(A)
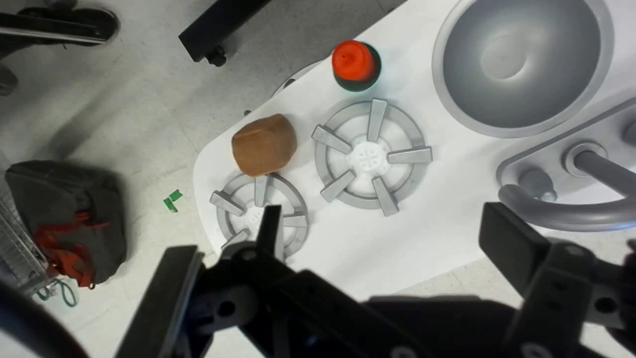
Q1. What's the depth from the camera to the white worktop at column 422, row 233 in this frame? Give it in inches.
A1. I'd estimate 18.5 inches.

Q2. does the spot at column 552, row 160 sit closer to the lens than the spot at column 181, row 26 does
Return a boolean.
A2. true

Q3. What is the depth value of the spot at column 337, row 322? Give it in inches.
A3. 3.1 inches or so.

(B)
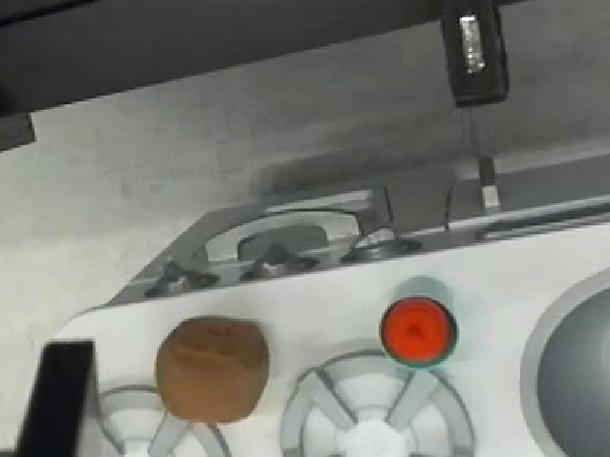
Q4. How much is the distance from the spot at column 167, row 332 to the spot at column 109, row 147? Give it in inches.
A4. Best guess: 19.5 inches.

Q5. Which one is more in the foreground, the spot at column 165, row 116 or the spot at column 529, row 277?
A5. Closer: the spot at column 529, row 277

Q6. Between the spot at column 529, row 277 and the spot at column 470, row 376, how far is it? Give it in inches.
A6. approx 3.2 inches

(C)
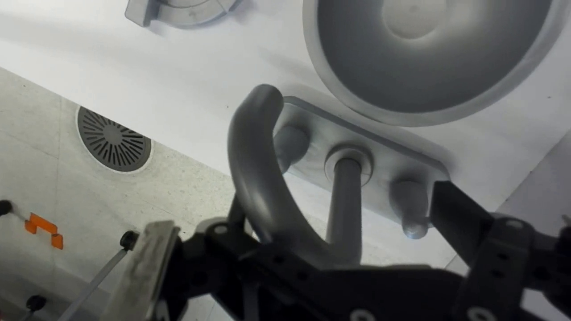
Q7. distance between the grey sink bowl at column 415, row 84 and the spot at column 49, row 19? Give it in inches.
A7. Around 13.3 inches, point to point.

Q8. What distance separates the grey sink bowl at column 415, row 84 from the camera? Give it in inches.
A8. Somewhere near 9.9 inches.

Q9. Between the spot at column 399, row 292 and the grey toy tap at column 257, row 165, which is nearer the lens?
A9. Pretty sure it's the spot at column 399, row 292.

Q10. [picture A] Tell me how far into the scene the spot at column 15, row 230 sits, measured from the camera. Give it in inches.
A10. It's 45.7 inches away.

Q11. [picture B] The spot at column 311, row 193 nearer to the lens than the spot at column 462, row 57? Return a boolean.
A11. false

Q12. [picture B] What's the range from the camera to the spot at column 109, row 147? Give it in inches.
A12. It's 49.6 inches away.

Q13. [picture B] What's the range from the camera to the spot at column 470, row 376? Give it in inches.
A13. Roughly 30.8 inches.

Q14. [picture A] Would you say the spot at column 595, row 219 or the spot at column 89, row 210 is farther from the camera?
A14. The spot at column 89, row 210 is the more distant one.

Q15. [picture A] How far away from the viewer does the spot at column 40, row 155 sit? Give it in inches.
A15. I'd say 47.6 inches.

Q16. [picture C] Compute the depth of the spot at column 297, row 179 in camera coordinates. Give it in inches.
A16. 12.2 inches from the camera.

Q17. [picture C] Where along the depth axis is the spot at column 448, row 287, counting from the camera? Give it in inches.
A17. Looks like 3.5 inches.

